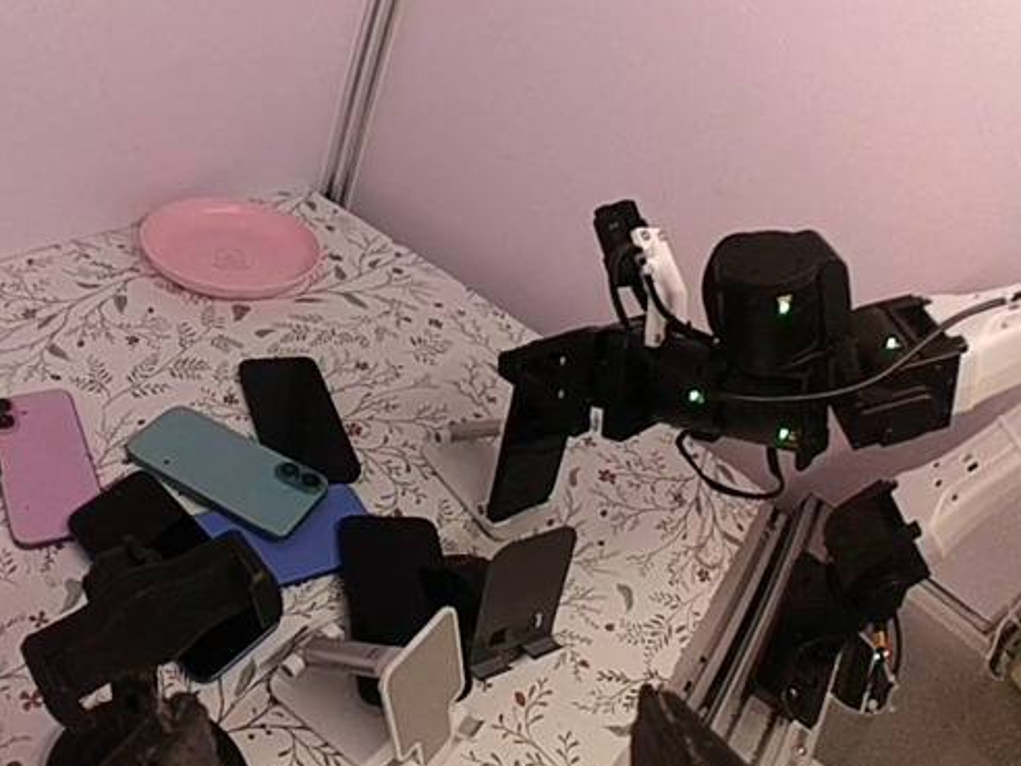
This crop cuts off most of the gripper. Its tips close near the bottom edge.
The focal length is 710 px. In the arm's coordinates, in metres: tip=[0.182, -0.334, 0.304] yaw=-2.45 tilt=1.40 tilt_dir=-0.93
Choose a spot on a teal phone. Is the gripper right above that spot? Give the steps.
Teal phone: pixel (216, 466)
Where the gripper would land: below the image
Gap right in the image ≈ -0.070 m
Gap up in the image ≈ 0.317 m
Image right, in the arm's axes = (cos(yaw), sin(yaw)) = (cos(-2.45), sin(-2.45)) = (-0.770, -0.638)
Image up, in the arm's axes = (-sin(yaw), cos(yaw)) = (0.638, -0.770)
Move = gap right × image right + gap up × image up = -0.070 × (-0.770, -0.638) + 0.317 × (0.638, -0.770) = (0.256, -0.199) m
Goal = tip + move = (0.182, -0.334) + (0.256, -0.199) = (0.438, -0.533) m
Distance to move = √(0.256² + (-0.199)²) = 0.324 m
Lined up (within 0.02 m)? 0.324 ≥ 0.02, so no
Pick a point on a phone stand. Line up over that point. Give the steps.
Phone stand: pixel (401, 744)
Where the gripper would land: below the image
Gap right in the image ≈ 0.063 m
Gap up in the image ≈ 0.111 m
Image right, in the arm's axes = (cos(yaw), sin(yaw)) = (cos(-2.45), sin(-2.45)) = (-0.770, -0.638)
Image up, in the arm's axes = (-sin(yaw), cos(yaw)) = (0.638, -0.770)
Move = gap right × image right + gap up × image up = 0.063 × (-0.770, -0.638) + 0.111 × (0.638, -0.770) = (0.022, -0.126) m
Goal = tip + move = (0.182, -0.334) + (0.022, -0.126) = (0.204, -0.460) m
Distance to move = √(0.022² + (-0.126)²) = 0.128 m
Lined up to begin with (within 0.02 m)? 0.128 ≥ 0.02, so no
